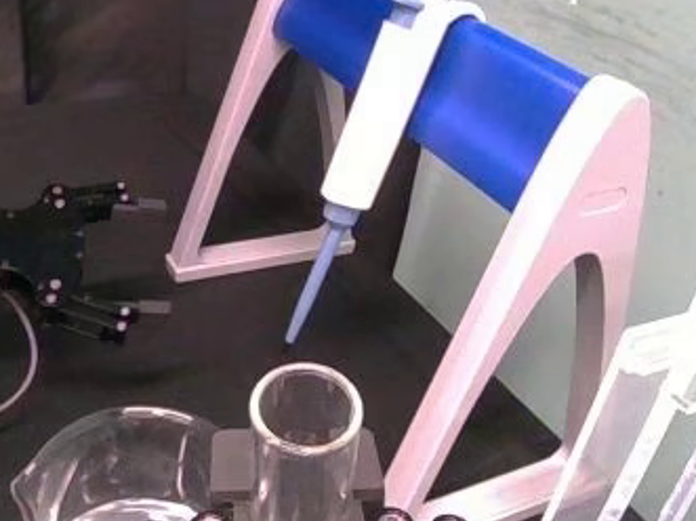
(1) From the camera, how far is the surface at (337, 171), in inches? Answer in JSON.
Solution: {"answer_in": 17.9}
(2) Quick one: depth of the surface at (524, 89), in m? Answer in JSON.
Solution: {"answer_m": 0.396}
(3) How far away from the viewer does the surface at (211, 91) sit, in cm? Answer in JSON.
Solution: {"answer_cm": 94.7}
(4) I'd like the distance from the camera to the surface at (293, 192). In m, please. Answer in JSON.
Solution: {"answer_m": 0.796}
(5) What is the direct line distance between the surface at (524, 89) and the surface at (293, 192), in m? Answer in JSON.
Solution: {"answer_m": 0.423}
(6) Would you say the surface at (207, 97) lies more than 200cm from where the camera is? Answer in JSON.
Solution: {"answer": false}
